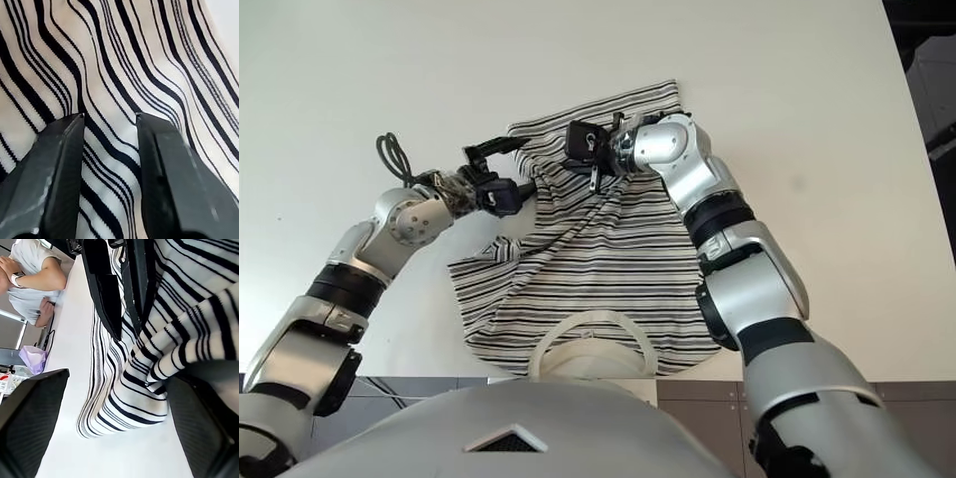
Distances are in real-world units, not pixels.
As the crow flies, the spot at pixel (88, 28) to the spot at pixel (87, 112) is 3.6 cm.
The direct distance between the spot at pixel (7, 42) and the spot at pixel (209, 34) works out to 10.0 cm.
The vector from the spot at pixel (221, 32) to the spot at pixel (110, 78) has a length of 7.1 cm.
The depth of the spot at pixel (221, 32) is 13.4 cm.
In camera coordinates, the spot at pixel (110, 78) has a depth of 10.7 cm.
Along the camera's viewing axis, the spot at pixel (7, 42) is 8.2 cm out.
The difference in camera distance, the spot at pixel (209, 34) minus the spot at pixel (87, 112), is 2.9 cm.
